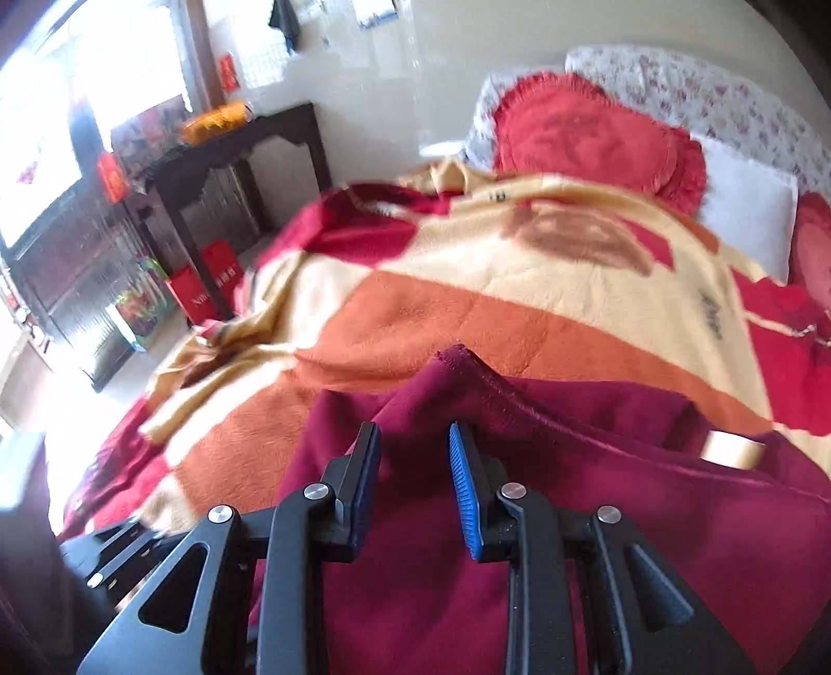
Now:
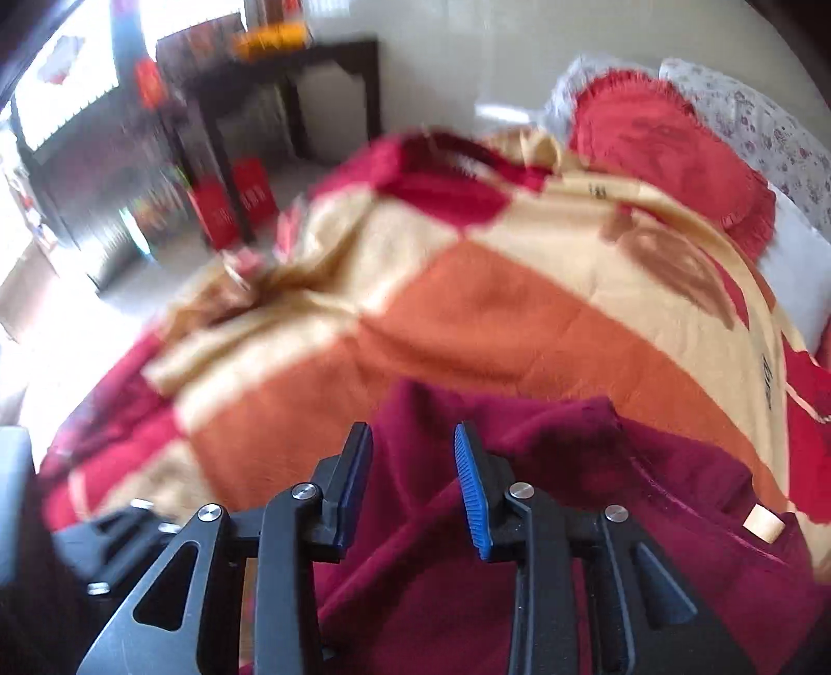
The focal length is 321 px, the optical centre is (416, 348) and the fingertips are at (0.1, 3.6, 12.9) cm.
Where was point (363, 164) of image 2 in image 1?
[293, 228]
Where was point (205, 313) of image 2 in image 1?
[181, 373]
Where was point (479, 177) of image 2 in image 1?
[393, 214]
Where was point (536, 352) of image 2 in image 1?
[433, 346]
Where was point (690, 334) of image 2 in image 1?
[596, 292]
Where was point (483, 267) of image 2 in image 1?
[391, 290]
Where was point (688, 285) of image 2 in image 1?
[592, 250]
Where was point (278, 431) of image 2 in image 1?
[242, 454]
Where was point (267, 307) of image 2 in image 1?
[230, 361]
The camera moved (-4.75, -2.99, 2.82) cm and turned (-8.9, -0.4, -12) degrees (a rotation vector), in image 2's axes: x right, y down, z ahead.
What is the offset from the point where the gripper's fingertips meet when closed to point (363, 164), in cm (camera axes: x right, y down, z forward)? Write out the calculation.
Match in image 1: (293, 228)
Lens distortion: too large to triangulate
Depth by eye ≈ 27.4 cm
Right of the camera ≈ -5.2 cm
Down from the camera ≈ -18.0 cm
From the fingertips = (right, down, depth) - fingertips = (-5.2, -18.0, 27.4) - (0.1, 3.6, 12.9) = (-5.3, -21.6, 14.5) cm
Would the fingertips close on that exact spot? no
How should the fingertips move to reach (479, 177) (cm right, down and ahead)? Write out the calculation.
Match in image 1: (393, 214)
Lens distortion: too large to triangulate
Depth by eye ≈ 27.9 cm
Right of the camera ≈ 6.2 cm
Down from the camera ≈ -16.9 cm
From the fingertips = (right, down, depth) - fingertips = (6.2, -16.9, 27.9) - (0.1, 3.6, 12.9) = (6.1, -20.5, 15.0) cm
Would the fingertips close on that exact spot? no
